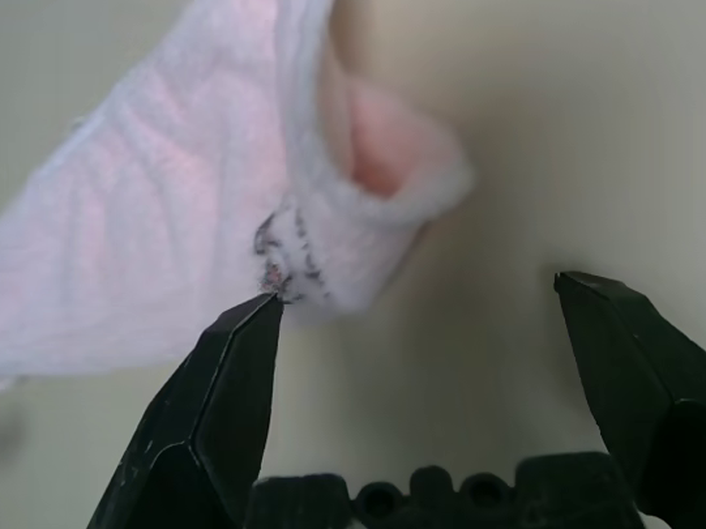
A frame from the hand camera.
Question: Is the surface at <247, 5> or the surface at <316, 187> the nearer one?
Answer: the surface at <316, 187>

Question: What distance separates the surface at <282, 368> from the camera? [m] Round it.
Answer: approximately 0.19 m

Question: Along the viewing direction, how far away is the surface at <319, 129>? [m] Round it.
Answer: approximately 0.15 m

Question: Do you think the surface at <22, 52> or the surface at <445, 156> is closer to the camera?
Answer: the surface at <445, 156>

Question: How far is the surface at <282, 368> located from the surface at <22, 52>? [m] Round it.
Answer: approximately 0.26 m

